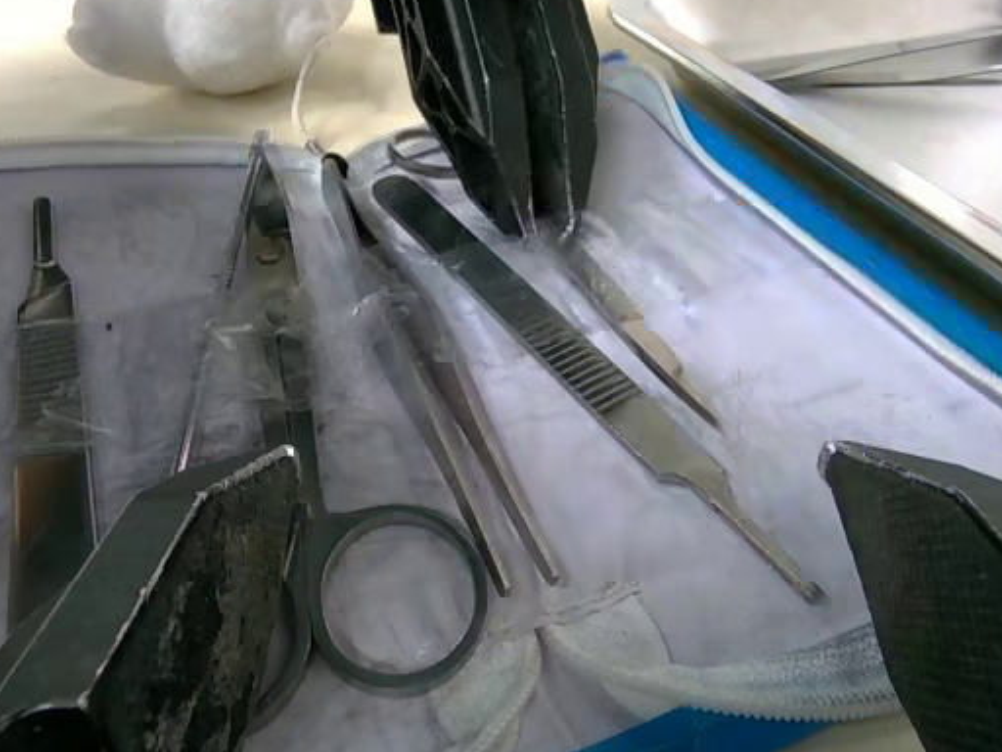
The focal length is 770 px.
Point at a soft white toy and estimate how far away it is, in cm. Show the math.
Pixel: (149, 24)
Opposite edges: (77, 1), (314, 45)
Apparent size = √((314 - 77)² + (45 - 1)²) = 241 px
Real size ≈ 6.9 cm
Distance from the camera = focal length × real size / apparent size = 770 × 6.9 / 241 = 22.0 cm
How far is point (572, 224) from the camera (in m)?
0.157
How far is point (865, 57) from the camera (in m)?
0.256
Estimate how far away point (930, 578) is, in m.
0.075
